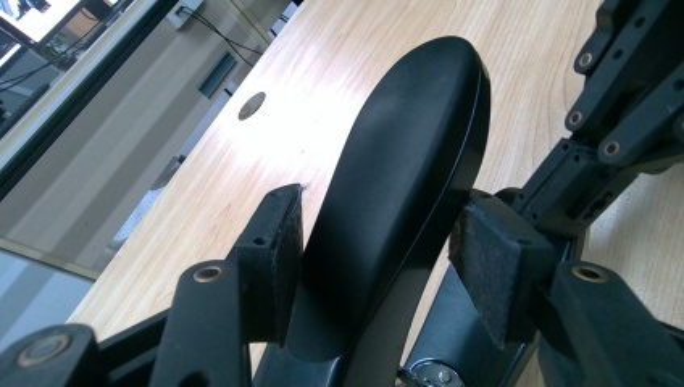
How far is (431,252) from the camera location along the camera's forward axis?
0.275ft

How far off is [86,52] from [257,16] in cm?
67.7

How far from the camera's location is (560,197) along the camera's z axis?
0.429ft

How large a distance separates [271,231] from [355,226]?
0.067ft

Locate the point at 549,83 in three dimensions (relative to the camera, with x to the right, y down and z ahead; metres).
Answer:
(0.129, -0.069, 0.218)

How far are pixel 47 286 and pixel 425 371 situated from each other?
4.667ft

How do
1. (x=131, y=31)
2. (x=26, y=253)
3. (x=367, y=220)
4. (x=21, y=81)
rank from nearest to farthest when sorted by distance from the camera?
1. (x=367, y=220)
2. (x=131, y=31)
3. (x=26, y=253)
4. (x=21, y=81)

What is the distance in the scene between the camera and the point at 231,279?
6.5cm

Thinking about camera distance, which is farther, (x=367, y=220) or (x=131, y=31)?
(x=131, y=31)

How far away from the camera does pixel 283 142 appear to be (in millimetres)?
367

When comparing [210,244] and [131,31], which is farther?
[131,31]

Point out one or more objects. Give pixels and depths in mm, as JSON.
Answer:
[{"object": "case", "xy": [404, 176], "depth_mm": 80}]

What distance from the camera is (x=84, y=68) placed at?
3.715 feet

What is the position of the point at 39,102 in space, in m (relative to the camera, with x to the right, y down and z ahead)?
(-0.952, -0.284, 1.091)

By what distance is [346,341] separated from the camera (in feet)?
0.255

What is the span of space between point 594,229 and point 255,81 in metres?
0.467

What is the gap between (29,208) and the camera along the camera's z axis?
43.85 inches

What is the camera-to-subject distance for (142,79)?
4.270ft
